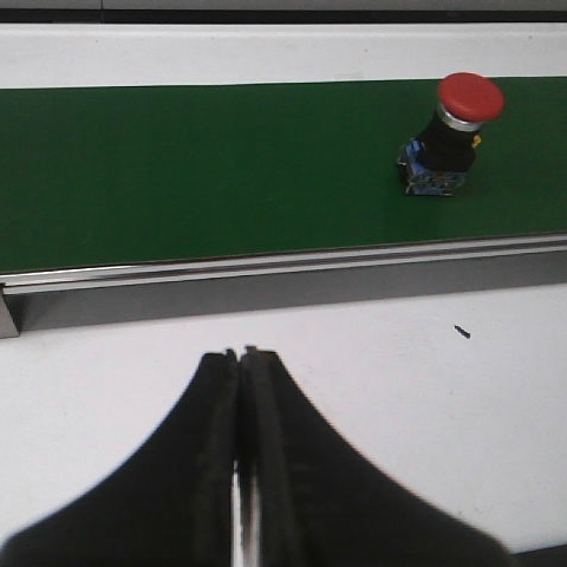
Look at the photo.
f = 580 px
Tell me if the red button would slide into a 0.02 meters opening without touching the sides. no
